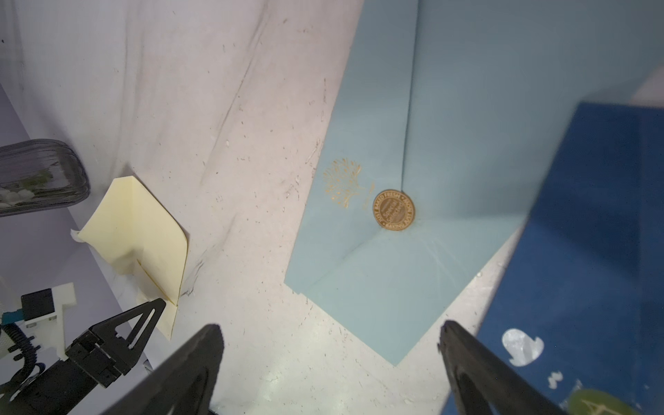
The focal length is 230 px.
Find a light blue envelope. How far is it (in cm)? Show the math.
Position in the image: (469, 78)
Opposite edges: (354, 39), (536, 195)
Size in pixels = √((536 − 354)² + (195 − 39)²) = 240 px
Real size ≈ 11.3 cm
Distance = focal length × real size / size in pixels = 230 × 11.3 / 240 = 10.8 cm
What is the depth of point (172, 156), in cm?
24.0
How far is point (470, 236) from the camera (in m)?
0.126
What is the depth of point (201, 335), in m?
0.085
